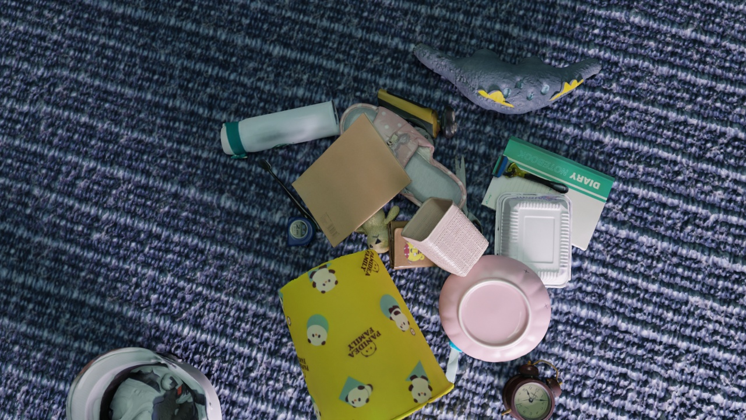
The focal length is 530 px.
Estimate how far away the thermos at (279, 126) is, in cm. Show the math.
Opposite edges: (220, 142), (338, 118)
Physical size parallel to the image plane ≈ 22.7 cm
Size in the image = √((338 − 220)² + (142 − 118)²) = 120 px
Distance from the camera = focal length × physical size / size in the image = 530 × 22.7 / 120 = 100.3 cm
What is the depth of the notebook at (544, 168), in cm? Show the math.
Opposite edges: (493, 168), (601, 213)
Physical size parallel to the image plane ≈ 22.0 cm
Size in the image = √((601 − 493)² + (213 − 168)²) = 117 px
Distance from the camera = focal length × physical size / size in the image = 530 × 22.0 / 117 = 99.7 cm
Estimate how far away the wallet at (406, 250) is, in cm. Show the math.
Opposite edges: (406, 221), (406, 268)
Physical size parallel to the image plane ≈ 8.6 cm
Size in the image = 268 − 221 = 47 px
Distance from the camera = focal length × physical size / size in the image = 530 × 8.6 / 47 = 97.0 cm
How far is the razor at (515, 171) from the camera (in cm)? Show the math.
Opposite edges: (494, 169), (568, 187)
Physical size parallel to the image plane ≈ 14.3 cm
Size in the image = √((568 − 494)² + (187 − 169)²) = 76 px
Distance from the camera = focal length × physical size / size in the image = 530 × 14.3 / 76 = 99.7 cm
